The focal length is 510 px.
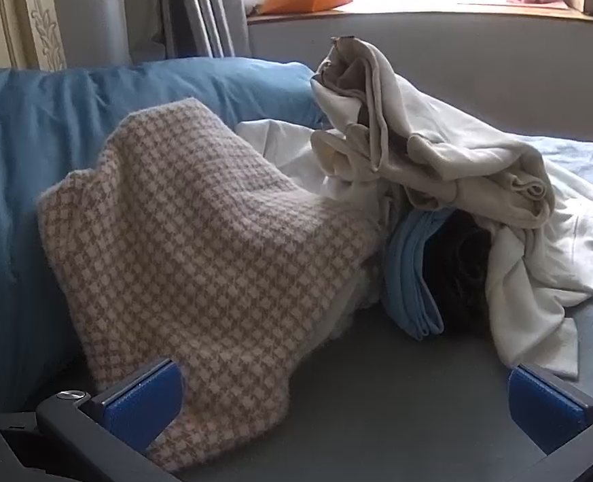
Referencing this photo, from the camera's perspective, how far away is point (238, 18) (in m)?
1.389

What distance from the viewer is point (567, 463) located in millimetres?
67

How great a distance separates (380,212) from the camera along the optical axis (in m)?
0.479

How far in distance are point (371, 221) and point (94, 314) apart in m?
0.259

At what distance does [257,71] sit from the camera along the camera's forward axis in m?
0.716

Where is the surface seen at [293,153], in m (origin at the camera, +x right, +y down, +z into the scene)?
(-0.004, -0.108, 0.622)

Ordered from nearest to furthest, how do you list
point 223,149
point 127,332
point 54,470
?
point 54,470 < point 127,332 < point 223,149

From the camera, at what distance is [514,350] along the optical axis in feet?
1.233

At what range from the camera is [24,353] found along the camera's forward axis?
0.371m

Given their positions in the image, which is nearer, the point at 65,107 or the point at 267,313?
the point at 267,313

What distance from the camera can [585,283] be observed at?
1.422 feet

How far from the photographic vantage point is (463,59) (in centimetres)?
134.1

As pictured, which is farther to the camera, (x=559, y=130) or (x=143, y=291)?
(x=559, y=130)

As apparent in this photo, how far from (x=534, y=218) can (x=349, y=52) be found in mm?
263

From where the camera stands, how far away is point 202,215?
16.72 inches

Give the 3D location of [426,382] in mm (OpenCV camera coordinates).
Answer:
(103, 113, 385)

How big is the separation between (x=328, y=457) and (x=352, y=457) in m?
0.017

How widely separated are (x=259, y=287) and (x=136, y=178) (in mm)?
142

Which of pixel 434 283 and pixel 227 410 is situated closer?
pixel 227 410

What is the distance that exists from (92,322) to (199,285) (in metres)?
0.092

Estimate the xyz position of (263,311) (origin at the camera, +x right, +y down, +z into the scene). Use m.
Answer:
(-0.026, 0.055, 0.397)

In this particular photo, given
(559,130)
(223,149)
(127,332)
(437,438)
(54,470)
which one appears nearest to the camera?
(54,470)

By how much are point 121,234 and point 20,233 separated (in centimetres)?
9.3
